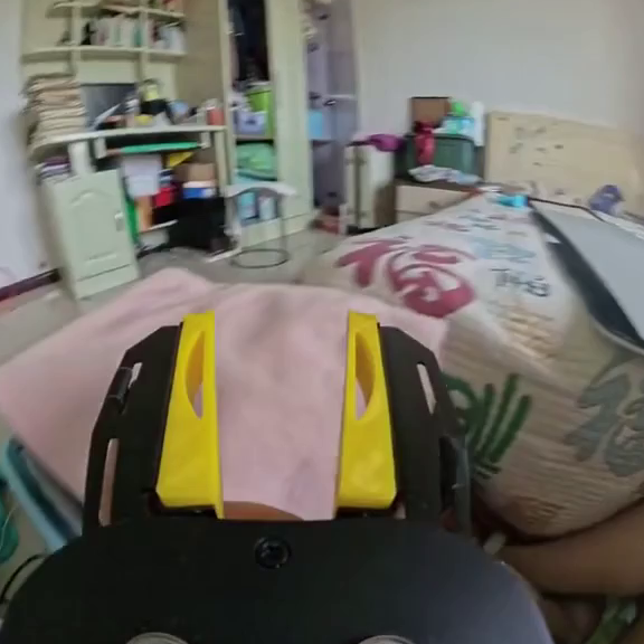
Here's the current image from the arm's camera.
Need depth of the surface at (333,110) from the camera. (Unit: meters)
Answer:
2.781 m.
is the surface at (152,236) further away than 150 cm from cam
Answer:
Yes.
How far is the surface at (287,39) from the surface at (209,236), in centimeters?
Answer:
192.0 cm.
